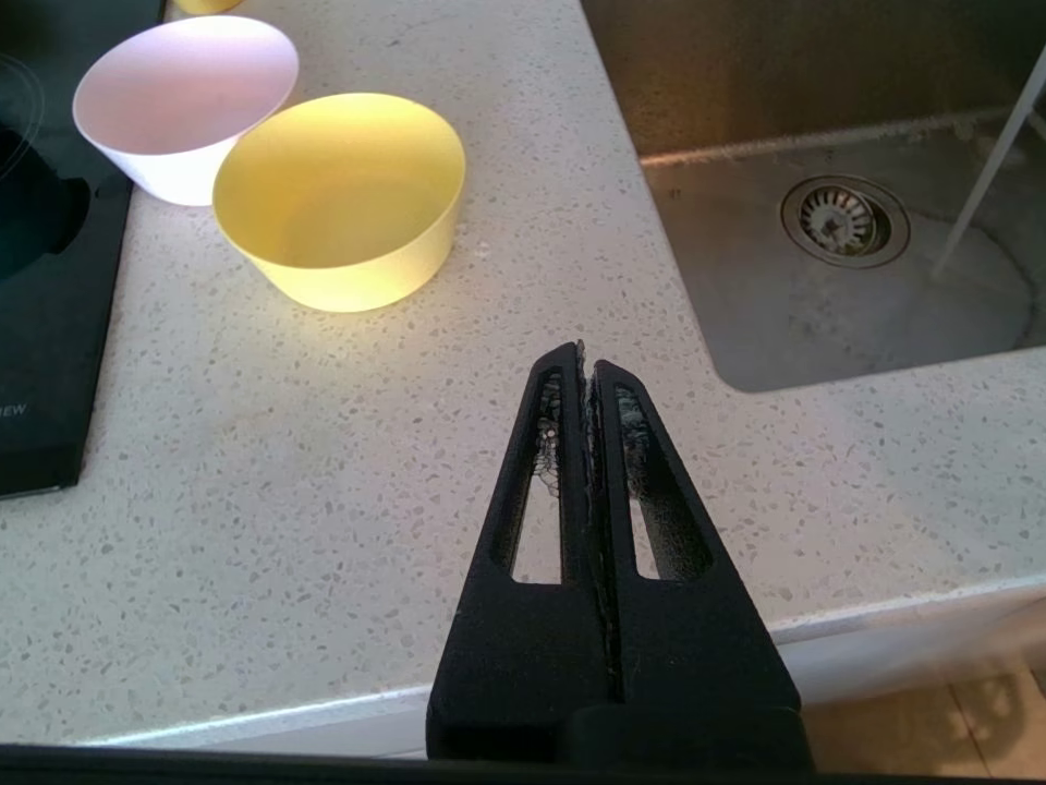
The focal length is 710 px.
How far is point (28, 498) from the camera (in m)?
0.310
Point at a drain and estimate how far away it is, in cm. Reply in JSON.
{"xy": [841, 216], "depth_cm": 66.1}
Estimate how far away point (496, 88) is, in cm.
44.6
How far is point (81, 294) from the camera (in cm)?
36.7
